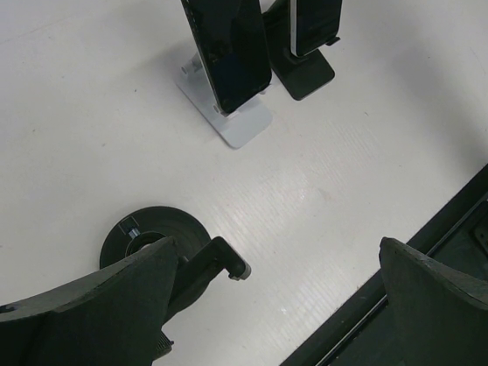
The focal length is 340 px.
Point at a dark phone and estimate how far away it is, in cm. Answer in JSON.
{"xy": [224, 17], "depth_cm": 29.0}
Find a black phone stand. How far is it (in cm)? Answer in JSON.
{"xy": [303, 73], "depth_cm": 44.0}
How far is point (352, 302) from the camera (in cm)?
41.9
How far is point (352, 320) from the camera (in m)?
0.416
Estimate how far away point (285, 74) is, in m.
0.433
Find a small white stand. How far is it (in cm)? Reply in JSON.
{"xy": [238, 128], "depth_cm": 40.4}
